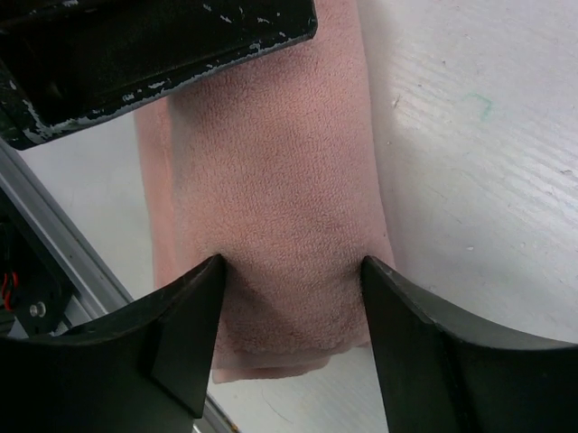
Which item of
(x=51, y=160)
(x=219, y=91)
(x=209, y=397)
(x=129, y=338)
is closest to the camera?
(x=129, y=338)

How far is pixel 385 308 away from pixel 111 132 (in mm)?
258

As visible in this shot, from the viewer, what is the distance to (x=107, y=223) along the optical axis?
27.8 cm

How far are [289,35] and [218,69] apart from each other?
24 mm

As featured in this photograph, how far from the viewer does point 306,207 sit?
13.4cm

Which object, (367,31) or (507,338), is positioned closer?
(507,338)

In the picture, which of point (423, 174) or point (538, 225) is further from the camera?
point (423, 174)

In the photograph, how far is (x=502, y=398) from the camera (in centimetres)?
5.1

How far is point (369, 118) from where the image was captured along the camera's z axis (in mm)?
154

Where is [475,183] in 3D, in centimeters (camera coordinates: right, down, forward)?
(8.0, -1.7, 15.8)

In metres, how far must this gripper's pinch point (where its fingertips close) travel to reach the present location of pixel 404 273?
0.060

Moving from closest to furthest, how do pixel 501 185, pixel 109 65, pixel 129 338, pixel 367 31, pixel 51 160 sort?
pixel 129 338 < pixel 109 65 < pixel 501 185 < pixel 367 31 < pixel 51 160

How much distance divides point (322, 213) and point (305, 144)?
2.6 cm

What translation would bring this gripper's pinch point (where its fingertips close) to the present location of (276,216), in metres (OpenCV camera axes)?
(-0.006, -0.020, -0.015)

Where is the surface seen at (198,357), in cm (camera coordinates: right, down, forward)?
(-2.8, 3.9, 10.2)

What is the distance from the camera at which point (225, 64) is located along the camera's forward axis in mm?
101

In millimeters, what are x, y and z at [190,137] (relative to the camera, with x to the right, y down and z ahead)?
(-42, -34, 140)

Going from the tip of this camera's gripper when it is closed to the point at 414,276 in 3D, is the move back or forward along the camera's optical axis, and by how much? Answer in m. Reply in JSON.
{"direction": "forward", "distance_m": 0.022}

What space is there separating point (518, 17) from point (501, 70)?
2.2cm

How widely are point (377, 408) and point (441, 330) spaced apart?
0.424 feet

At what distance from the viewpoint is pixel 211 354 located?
0.118 m

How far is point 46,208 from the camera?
316 mm

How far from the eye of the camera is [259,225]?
135 millimetres

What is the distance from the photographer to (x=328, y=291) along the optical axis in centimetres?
13.9

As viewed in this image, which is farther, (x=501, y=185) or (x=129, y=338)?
(x=501, y=185)

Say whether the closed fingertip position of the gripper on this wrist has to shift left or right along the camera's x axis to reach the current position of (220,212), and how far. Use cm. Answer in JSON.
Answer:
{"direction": "left", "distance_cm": 2.8}

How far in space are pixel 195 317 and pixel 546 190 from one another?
0.146 meters
